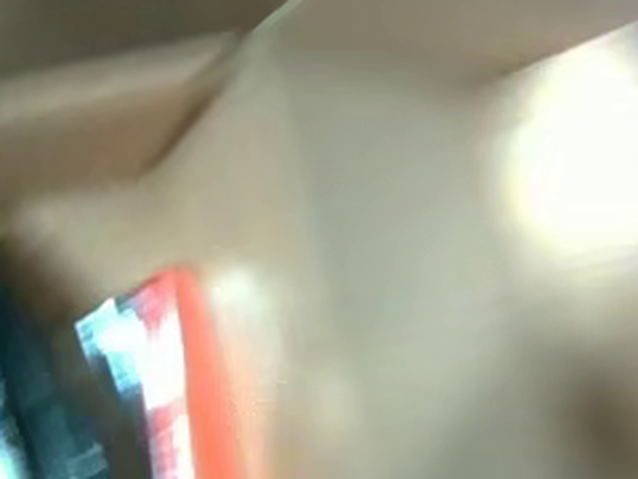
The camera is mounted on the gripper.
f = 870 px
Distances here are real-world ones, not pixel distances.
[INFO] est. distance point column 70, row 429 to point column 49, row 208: 6.9cm
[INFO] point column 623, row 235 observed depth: 32.0cm
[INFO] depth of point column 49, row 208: 25.7cm
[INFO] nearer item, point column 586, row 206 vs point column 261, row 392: point column 261, row 392
